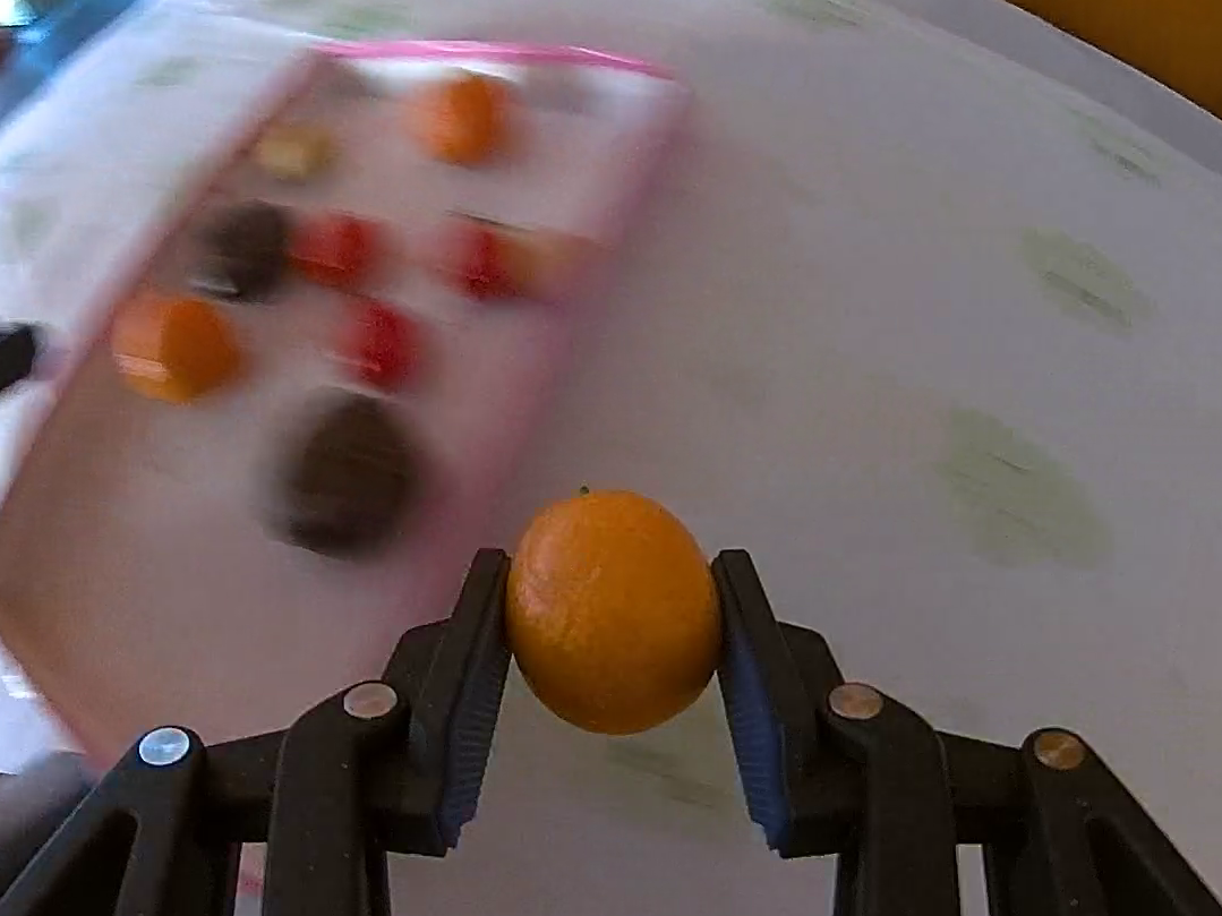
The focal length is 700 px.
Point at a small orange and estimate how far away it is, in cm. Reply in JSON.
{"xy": [609, 591], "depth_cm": 9.3}
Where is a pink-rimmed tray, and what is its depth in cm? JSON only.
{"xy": [130, 571], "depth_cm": 20.0}
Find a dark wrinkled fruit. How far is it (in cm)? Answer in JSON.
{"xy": [351, 473], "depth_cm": 18.0}
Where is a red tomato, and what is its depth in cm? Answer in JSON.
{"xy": [376, 345], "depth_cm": 20.8}
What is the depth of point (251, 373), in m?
0.235
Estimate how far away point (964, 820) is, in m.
0.061
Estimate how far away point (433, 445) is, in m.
0.211
